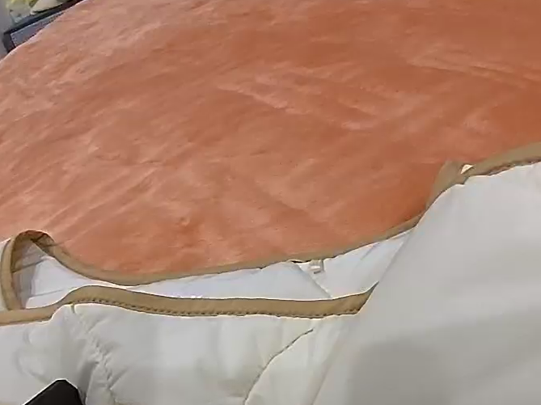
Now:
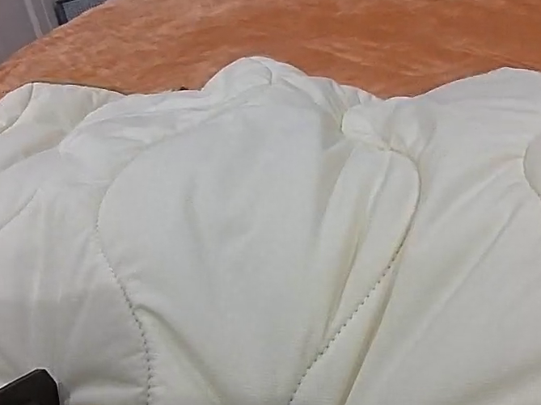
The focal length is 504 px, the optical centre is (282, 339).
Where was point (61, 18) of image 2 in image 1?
[11, 50]
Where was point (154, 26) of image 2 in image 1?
[63, 69]
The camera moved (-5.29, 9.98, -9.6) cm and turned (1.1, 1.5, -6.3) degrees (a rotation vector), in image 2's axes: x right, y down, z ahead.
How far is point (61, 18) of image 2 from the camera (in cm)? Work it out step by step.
Same point in image 1: (11, 50)
Lens distortion: too large to triangulate
Depth by eye ≈ 144.9 cm
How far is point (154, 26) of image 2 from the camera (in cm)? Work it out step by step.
Same point in image 1: (63, 69)
Lens distortion: too large to triangulate
Depth by eye ≈ 55.8 cm
